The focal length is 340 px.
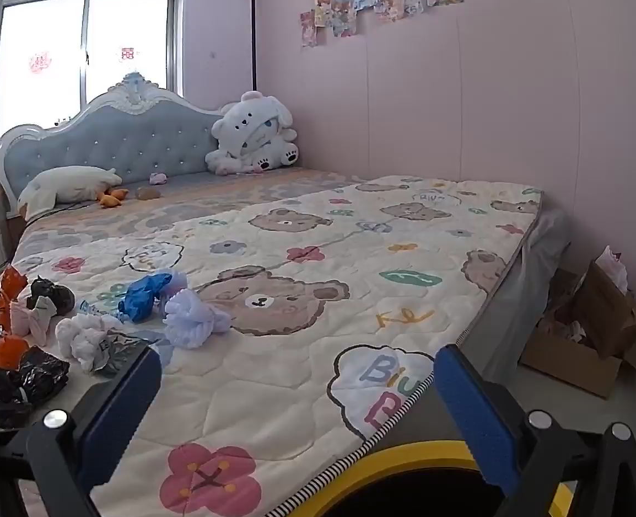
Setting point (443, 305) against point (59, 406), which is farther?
point (443, 305)

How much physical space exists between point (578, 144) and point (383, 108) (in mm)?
1098

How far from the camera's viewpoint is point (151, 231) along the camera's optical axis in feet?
2.87

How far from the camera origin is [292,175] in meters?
2.10

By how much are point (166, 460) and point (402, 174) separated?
1832 mm

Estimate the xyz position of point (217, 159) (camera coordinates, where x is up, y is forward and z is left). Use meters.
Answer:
(0.700, 2.246, 0.701)

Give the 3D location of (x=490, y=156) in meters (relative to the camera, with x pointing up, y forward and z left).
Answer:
(0.479, 1.419, -0.829)

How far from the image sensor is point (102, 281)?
0.56m

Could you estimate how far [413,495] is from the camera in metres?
0.27

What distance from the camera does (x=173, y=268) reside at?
2.046 feet

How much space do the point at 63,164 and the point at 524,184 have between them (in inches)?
101.30

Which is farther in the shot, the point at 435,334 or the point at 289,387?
the point at 435,334

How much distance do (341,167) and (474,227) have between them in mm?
1403

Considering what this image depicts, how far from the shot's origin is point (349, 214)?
41.40 inches

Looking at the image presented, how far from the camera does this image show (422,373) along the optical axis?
0.35 meters

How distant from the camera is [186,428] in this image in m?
0.26

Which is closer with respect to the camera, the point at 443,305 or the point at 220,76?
the point at 443,305

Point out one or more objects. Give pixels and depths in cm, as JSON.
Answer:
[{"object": "yellow-rimmed bin", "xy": [407, 460], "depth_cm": 26.2}]
